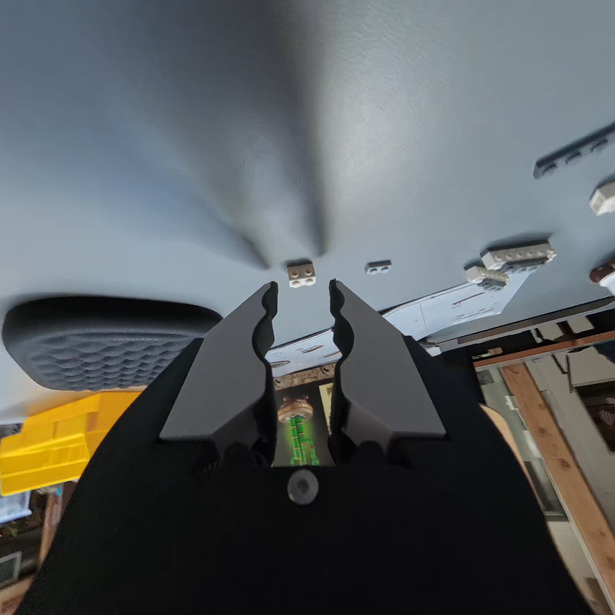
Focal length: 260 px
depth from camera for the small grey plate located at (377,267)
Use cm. 16.9
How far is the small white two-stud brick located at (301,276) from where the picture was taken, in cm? 15.1
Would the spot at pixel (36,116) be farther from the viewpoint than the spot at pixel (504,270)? No.
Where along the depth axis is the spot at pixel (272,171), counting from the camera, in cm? 9.3
